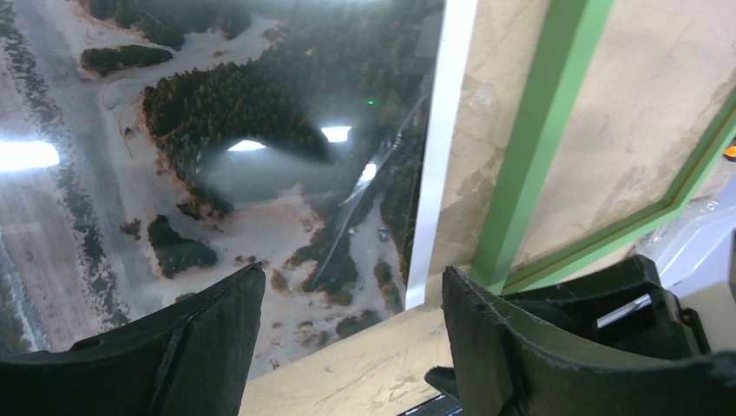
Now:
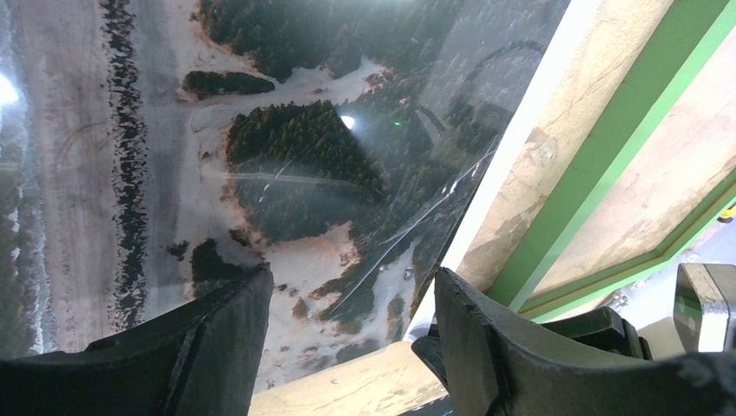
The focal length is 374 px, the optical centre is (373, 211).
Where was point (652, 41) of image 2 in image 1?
out of view
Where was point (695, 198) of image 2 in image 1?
[691, 138]
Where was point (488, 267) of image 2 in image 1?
[463, 232]
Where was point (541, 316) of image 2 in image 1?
[542, 282]
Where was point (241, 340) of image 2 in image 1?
on the gripper
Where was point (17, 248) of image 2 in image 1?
out of view
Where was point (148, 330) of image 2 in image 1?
on the gripper
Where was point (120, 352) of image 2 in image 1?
on the gripper
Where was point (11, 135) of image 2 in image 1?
out of view
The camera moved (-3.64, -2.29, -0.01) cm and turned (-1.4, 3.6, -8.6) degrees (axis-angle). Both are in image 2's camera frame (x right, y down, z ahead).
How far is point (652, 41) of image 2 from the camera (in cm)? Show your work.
Match in image 1: out of view, so can't triangulate
Depth ≈ 16.7 cm
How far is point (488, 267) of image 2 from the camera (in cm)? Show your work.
Match in image 1: (463, 232)
Lens distortion: small
With the camera's turn undone = (463, 232) rotated by (1.4, -3.6, 8.6) degrees = (435, 234)
Disparity in x = 435 - 488 = -53 px
Pixels from centre = 435 - 373 = 62 px
Depth = (focal length · move right - pixels from centre · move ahead) / disparity = (374 · (-3.64) - 62 · (-0.01)) / (-53) = (-1361.36 - (-0.62)) / (-53) = -1360.74 / (-53) = 25.7 cm
